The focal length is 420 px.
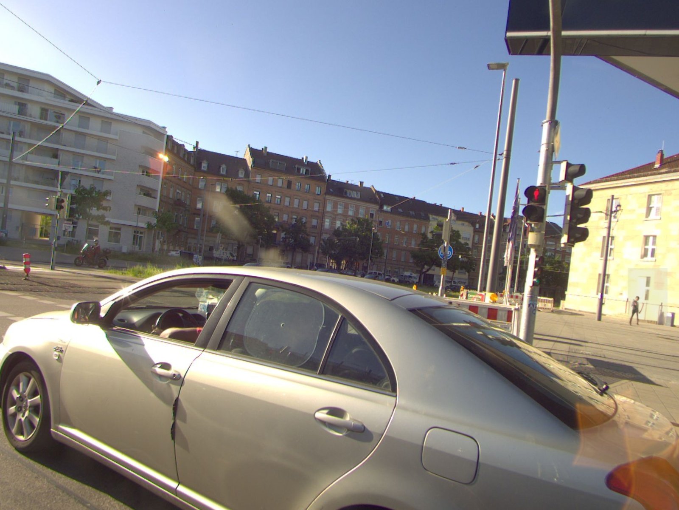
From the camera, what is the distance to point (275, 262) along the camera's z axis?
72.1 m

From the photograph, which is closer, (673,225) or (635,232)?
(673,225)

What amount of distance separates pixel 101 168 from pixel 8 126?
12.0 m

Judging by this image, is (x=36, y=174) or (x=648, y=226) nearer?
(x=648, y=226)

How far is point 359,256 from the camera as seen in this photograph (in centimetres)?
7793

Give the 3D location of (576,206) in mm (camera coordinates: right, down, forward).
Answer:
(3359, -657, 6140)

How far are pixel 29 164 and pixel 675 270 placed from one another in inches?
2830

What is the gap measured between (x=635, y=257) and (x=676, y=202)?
5.33 metres

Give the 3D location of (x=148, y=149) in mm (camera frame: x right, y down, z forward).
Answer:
(-27881, -14770, 60164)

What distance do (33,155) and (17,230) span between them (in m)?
10.0

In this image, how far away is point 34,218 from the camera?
59.9 m

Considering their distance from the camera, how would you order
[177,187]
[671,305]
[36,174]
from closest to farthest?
[671,305], [36,174], [177,187]

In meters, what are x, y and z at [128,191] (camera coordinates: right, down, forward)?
(-30.33, -8.75, 58.85)

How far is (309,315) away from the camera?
2922mm

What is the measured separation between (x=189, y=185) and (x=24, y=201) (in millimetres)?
26879

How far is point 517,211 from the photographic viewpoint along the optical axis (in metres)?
22.2

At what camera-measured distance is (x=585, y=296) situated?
42.7m

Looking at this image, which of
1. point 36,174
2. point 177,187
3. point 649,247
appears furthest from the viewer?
point 177,187

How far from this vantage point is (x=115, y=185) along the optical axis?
191 ft

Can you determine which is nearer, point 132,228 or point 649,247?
point 649,247

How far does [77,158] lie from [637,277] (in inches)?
2630

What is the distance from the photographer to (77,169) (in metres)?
55.7

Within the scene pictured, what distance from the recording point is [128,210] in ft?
193
